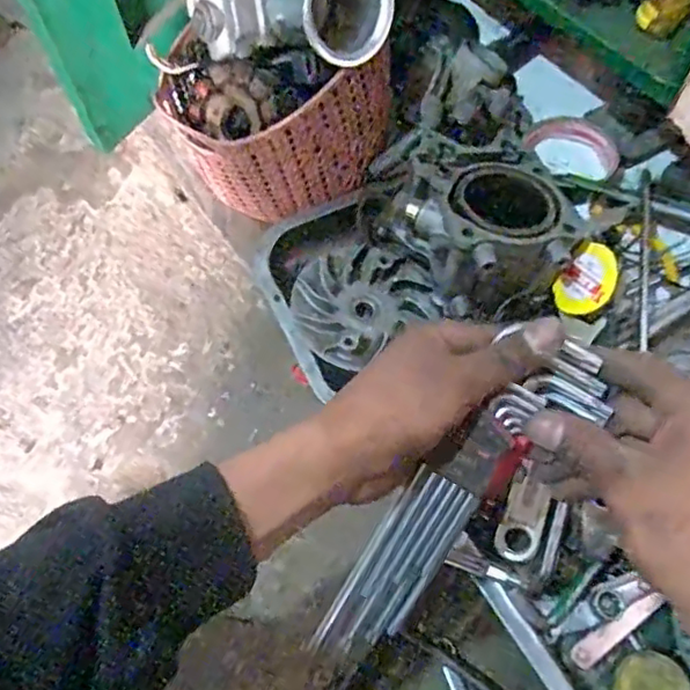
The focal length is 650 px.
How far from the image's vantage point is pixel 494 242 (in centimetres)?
44.6

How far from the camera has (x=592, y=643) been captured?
0.407m

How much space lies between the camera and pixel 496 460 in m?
0.319

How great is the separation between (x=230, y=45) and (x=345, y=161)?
122 millimetres

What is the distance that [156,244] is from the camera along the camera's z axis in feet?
2.360

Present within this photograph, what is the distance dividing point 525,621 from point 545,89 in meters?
0.468

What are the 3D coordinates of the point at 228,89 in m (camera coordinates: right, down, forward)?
(-0.088, -0.192, 0.490)

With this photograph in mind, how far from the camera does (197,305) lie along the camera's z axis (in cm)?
68.6

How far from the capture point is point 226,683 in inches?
20.44

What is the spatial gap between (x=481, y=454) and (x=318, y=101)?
0.283 m

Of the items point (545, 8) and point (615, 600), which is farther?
point (545, 8)

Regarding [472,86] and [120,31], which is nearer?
[120,31]

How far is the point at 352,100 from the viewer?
49.3cm

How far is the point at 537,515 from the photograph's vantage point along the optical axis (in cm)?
42.5

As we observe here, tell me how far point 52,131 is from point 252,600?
60.8 cm

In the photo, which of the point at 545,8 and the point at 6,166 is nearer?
the point at 545,8

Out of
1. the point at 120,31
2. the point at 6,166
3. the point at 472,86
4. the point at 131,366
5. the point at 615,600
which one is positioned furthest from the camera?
the point at 6,166

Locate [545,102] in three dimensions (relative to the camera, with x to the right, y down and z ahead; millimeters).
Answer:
(185, -224, 624)

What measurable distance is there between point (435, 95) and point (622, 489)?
372mm

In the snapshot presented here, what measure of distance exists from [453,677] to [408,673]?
36 millimetres

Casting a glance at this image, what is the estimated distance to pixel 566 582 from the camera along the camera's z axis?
42.8 centimetres

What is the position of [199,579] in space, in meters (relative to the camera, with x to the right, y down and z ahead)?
(-0.067, 0.109, 0.295)

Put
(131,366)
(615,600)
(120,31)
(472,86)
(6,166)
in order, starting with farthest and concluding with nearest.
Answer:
(6,166) > (131,366) > (472,86) > (120,31) > (615,600)
